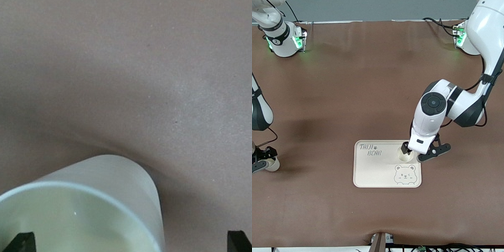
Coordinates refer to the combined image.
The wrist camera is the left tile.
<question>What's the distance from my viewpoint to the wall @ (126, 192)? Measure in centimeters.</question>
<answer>13.3cm, roughly.</answer>
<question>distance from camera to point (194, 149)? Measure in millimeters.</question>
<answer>Maybe 196mm.</answer>
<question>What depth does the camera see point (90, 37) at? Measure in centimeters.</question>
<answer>It's roughly 19.5cm from the lens.</answer>
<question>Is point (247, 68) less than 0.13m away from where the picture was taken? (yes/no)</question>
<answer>no</answer>
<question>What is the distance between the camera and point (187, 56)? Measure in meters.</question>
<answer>0.193m from the camera.</answer>
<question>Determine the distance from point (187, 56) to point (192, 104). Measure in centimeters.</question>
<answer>The distance is about 2.9cm.</answer>
